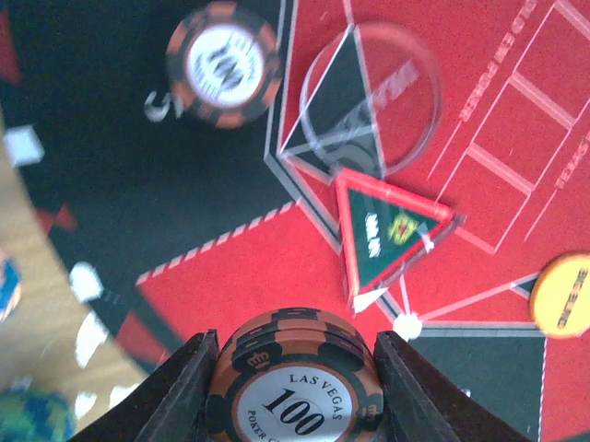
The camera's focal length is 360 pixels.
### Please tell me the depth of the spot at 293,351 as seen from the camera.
7.4 centimetres

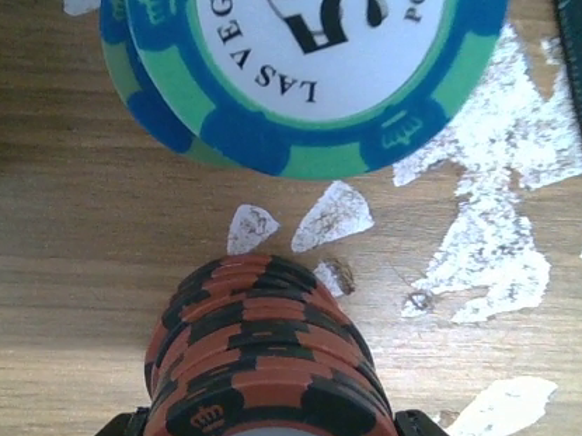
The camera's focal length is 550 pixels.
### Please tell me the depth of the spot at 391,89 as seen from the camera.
6.2 centimetres

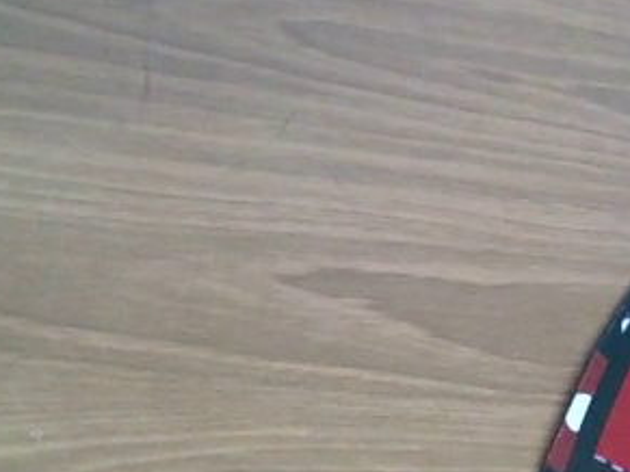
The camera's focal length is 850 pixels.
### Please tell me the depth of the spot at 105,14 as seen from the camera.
29.5 centimetres

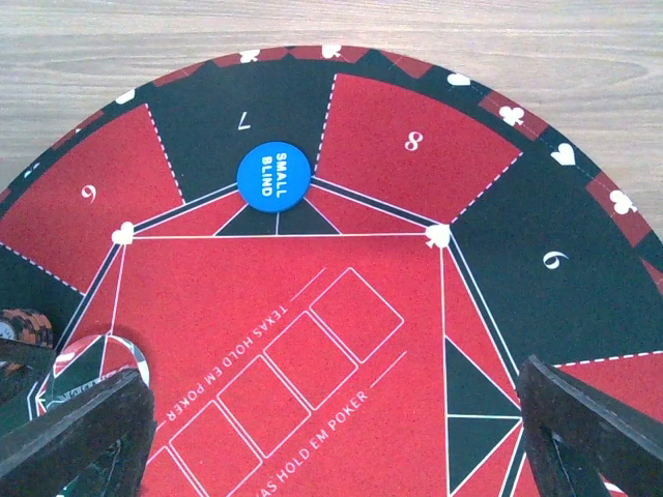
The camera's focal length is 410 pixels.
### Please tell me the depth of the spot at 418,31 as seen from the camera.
28.3 centimetres

